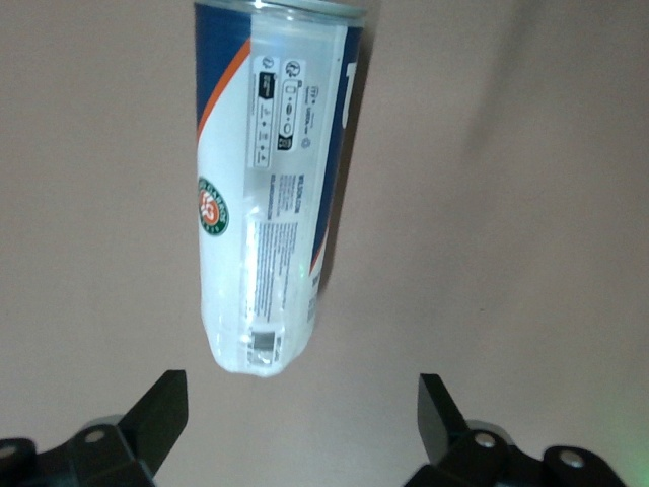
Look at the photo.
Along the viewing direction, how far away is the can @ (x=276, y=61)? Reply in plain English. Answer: It's about 14.9 centimeters away.
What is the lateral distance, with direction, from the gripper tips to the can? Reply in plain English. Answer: It comes to 0.9 centimeters left.
